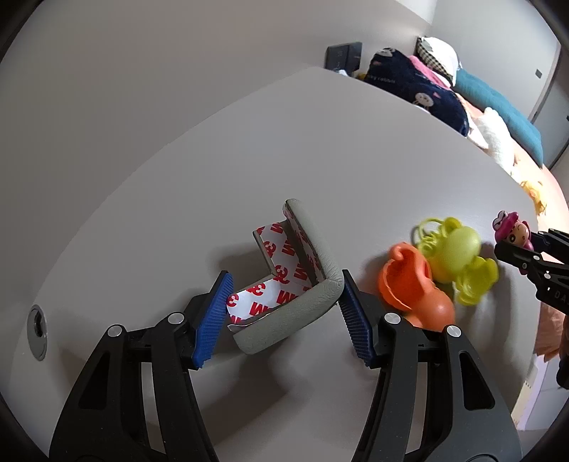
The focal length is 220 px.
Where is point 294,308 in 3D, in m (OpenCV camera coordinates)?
(0.004, 0.035, 0.090)

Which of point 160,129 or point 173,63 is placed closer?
point 173,63

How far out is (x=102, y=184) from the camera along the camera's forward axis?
0.162 meters

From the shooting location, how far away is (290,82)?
28.9 centimetres

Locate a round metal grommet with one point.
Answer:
(37, 324)

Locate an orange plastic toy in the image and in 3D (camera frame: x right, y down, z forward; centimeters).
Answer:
(408, 284), at (7.9, 3.7, 12.2)

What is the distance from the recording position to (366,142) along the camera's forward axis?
0.717ft

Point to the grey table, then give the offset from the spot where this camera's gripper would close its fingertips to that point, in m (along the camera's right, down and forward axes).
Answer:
(213,177), offset (-0.064, -0.079, 0.057)

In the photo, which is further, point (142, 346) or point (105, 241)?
point (105, 241)

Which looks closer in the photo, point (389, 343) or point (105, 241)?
point (389, 343)

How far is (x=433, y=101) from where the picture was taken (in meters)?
0.363

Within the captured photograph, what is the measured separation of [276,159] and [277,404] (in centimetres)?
19.8

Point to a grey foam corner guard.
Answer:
[312,284]

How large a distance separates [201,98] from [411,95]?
1.516 feet

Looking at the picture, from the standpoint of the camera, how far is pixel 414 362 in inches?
1.96

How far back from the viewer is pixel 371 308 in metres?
0.081

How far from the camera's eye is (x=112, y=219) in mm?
163

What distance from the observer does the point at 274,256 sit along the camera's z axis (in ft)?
0.390

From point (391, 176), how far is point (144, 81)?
25.6 centimetres

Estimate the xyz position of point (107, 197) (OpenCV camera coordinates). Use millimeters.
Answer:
(-188, -31, 175)

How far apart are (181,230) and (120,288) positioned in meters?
0.072
